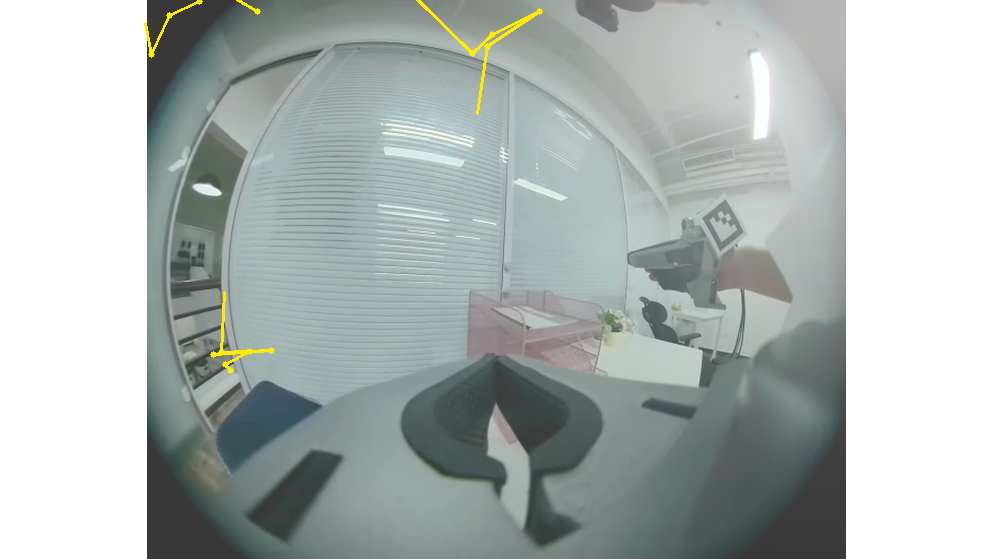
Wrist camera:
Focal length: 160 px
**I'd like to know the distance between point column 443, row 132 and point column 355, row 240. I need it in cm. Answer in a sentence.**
Going straight from point column 443, row 132 to point column 355, row 240 covers 52.6 centimeters.

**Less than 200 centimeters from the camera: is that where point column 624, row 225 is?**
yes

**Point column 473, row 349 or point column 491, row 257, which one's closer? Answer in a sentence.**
Looking at point column 491, row 257 and point column 473, row 349, the camera sits closer to point column 473, row 349.

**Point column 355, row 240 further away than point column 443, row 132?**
no

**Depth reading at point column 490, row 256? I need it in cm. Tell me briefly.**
Point column 490, row 256 is at a depth of 60.7 centimeters.

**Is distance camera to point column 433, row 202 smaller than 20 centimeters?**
no

